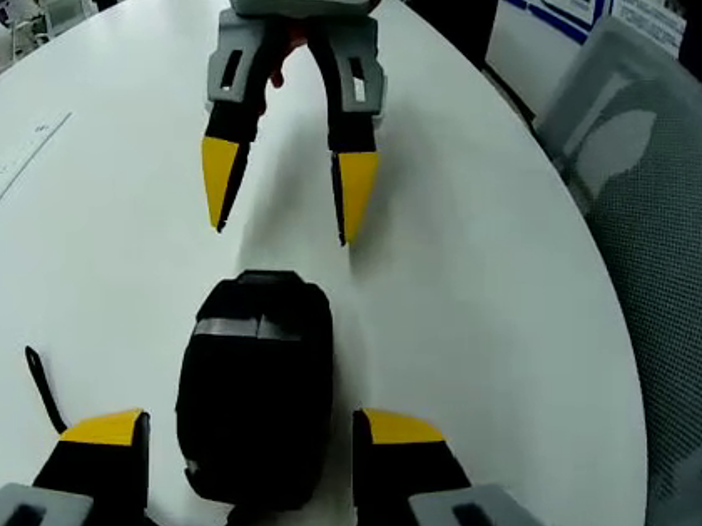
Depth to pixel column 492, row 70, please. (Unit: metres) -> Estimated at 2.300 m.
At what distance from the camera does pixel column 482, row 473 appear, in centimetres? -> Looks like 15.4 cm.
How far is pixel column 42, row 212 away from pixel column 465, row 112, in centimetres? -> It's about 45.9 cm.
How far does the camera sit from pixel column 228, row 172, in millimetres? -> Roughly 184 mm from the viewpoint.
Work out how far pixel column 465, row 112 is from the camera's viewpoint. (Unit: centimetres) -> Roughly 37.6 cm from the viewpoint.
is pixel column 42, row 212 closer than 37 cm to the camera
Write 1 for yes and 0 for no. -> 1
